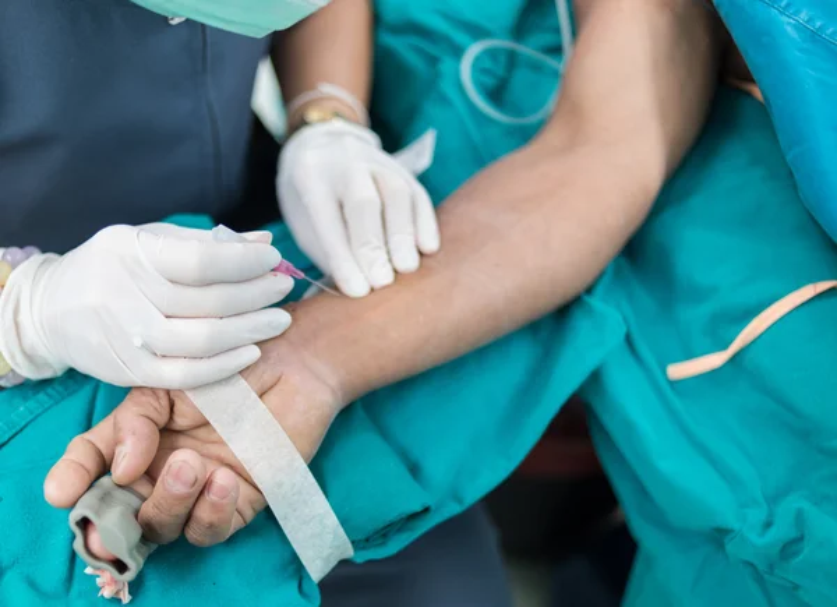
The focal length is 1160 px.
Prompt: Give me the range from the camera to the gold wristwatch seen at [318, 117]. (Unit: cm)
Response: roughly 91.2 cm

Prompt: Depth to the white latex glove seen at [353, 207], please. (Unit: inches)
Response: roughly 31.7 in

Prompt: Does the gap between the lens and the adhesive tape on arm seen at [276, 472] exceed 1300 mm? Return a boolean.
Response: false

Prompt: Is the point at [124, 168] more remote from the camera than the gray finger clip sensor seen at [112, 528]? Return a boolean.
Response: true

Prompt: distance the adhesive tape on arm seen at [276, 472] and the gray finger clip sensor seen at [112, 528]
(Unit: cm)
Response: roughly 10.5 cm

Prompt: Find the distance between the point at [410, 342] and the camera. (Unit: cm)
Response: roughly 76.8 cm

